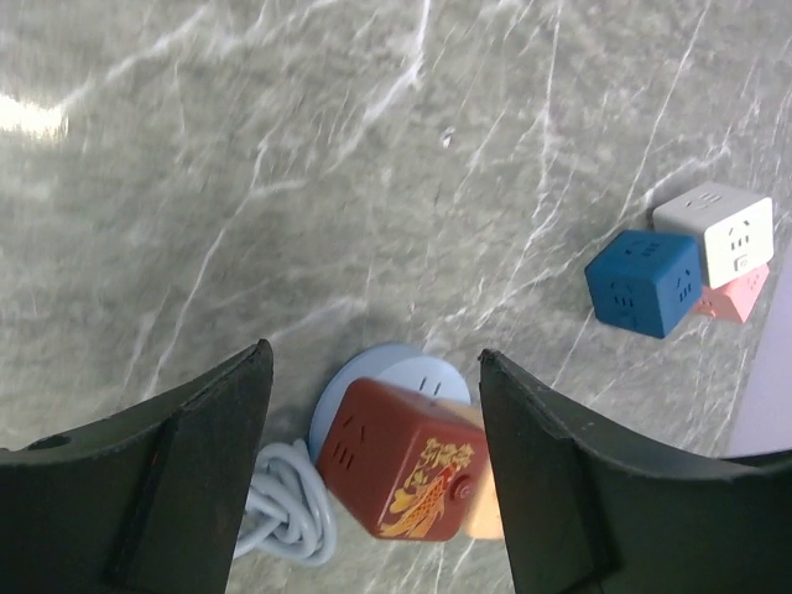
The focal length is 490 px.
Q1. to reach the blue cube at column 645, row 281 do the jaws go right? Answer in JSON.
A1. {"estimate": true}

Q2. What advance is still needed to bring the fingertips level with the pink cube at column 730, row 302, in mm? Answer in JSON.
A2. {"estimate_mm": 194}

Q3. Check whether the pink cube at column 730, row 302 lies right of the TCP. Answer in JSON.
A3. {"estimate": true}

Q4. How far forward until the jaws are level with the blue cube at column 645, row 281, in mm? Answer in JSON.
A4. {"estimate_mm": 156}

